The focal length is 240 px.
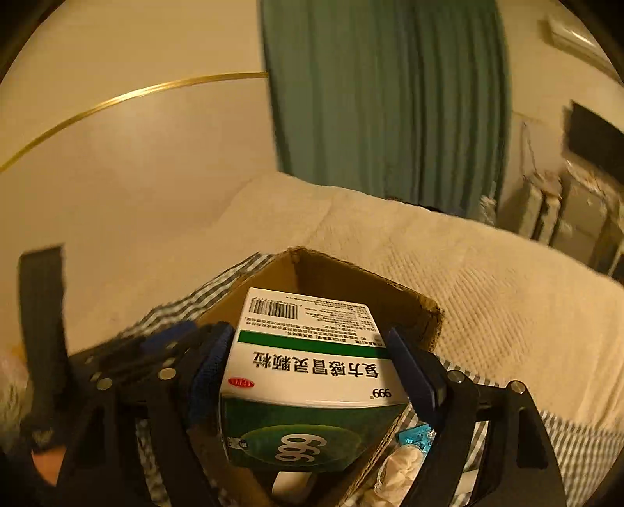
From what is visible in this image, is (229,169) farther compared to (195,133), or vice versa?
(229,169)

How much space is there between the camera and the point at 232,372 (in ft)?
0.25

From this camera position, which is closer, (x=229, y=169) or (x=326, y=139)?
(x=229, y=169)

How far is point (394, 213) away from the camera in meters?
0.57

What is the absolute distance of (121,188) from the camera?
54.0 centimetres

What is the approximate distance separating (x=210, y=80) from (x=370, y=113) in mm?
1078

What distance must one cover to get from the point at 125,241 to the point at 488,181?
241.9 cm

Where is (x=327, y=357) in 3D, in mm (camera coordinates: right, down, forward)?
(6, 38, 91)

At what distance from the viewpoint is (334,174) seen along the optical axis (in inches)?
50.61

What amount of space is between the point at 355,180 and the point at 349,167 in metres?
0.11

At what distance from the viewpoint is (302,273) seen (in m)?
0.35

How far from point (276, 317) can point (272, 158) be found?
37.05 inches

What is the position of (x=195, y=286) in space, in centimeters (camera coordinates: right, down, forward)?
(-26.2, 5.5, 49.5)

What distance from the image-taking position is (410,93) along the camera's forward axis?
1.60 m

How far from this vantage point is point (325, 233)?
54.9 cm

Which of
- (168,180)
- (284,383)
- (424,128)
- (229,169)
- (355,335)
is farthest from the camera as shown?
(424,128)

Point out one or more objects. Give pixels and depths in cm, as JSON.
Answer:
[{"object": "open cardboard box", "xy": [390, 296], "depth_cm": 26.9}, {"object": "cream bedspread", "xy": [487, 281], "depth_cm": 35.0}, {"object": "teal packet", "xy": [417, 435], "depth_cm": 23.0}]

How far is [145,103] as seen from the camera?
48.9 centimetres
